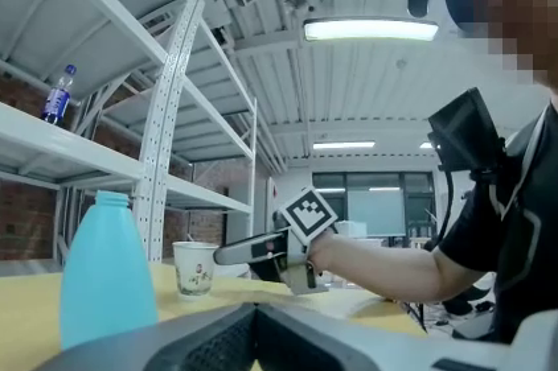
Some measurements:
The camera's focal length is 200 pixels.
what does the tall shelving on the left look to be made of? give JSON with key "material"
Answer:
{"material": "metal"}
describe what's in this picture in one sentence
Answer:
A person with a device bearing a black-and-white square marker on their hand reaches over a yellow tabletop with a cup and a light blue bottle, next to tall metal shelving in a bright room.
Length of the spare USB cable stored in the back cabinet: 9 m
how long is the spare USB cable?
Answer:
9 m
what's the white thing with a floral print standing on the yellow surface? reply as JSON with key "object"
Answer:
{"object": "cup"}
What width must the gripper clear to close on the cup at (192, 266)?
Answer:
62 mm
